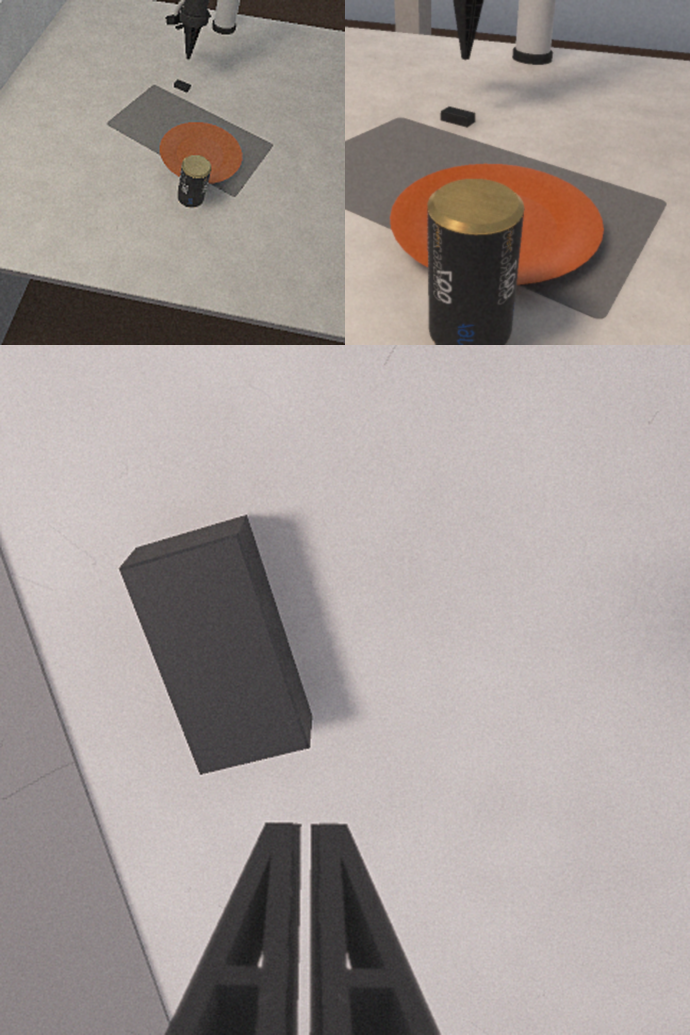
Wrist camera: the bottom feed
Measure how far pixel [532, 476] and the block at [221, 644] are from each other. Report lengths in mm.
Looks like 70 mm.
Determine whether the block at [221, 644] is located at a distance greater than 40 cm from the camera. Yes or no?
No
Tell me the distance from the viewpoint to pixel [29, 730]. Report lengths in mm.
The camera is 196 mm from pixel [29, 730].
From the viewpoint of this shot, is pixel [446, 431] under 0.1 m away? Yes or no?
No
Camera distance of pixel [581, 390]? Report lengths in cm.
Somewhere near 16.8 cm.
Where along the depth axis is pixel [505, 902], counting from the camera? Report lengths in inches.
8.5 in or so.
